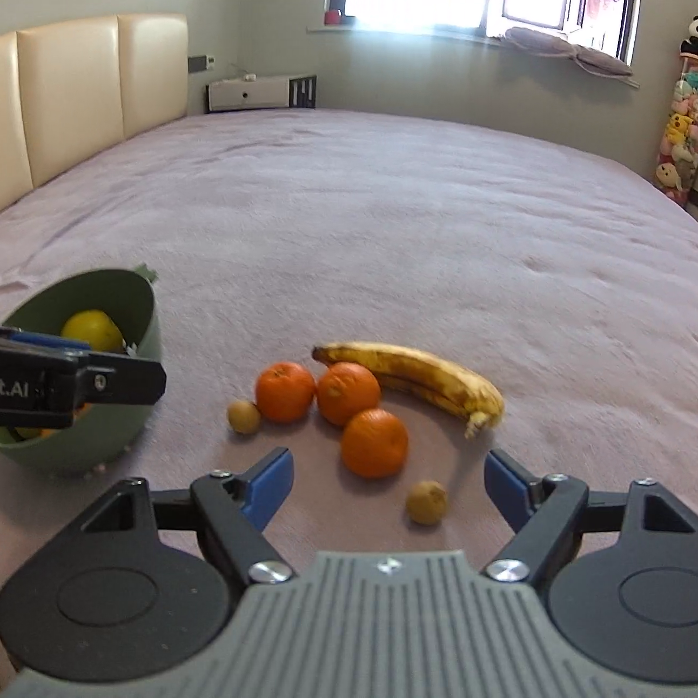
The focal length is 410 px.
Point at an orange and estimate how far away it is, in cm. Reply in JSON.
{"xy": [376, 435], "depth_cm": 25.5}
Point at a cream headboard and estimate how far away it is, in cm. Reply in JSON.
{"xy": [124, 82], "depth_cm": 94.2}
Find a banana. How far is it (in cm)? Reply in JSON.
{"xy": [439, 382], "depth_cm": 29.9}
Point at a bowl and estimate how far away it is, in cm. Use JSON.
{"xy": [100, 435], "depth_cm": 21.1}
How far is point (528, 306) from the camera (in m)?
0.429
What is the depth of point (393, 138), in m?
1.027
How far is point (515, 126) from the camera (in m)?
1.885
